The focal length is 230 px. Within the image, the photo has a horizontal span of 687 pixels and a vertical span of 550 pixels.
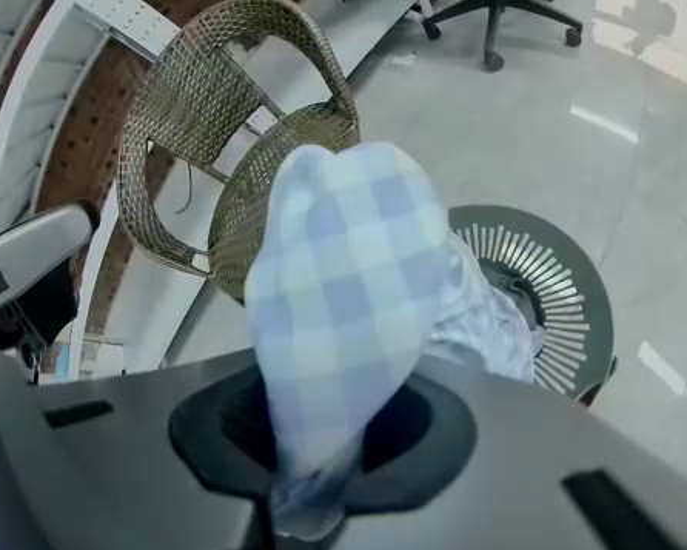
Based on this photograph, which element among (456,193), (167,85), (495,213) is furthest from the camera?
(456,193)

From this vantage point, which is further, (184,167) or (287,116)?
(184,167)

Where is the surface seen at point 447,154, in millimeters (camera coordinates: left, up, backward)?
(-329, 358, -621)

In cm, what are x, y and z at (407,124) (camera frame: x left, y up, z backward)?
(-24.0, 53.1, -70.5)

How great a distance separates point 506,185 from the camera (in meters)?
0.525

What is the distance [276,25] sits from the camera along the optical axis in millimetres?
240

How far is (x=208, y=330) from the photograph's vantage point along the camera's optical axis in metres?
1.099

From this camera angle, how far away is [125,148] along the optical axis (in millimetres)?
356

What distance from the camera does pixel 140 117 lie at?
346 millimetres

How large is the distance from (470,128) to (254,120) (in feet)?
2.395

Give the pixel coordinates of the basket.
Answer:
(569,288)

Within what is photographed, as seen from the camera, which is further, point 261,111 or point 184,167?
point 184,167

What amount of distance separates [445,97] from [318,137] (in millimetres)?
623

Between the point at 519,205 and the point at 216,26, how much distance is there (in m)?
0.819

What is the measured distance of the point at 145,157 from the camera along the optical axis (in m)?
0.390

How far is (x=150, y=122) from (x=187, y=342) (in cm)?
121.6

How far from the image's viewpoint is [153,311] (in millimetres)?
1137

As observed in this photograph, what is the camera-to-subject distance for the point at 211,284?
114.1 cm
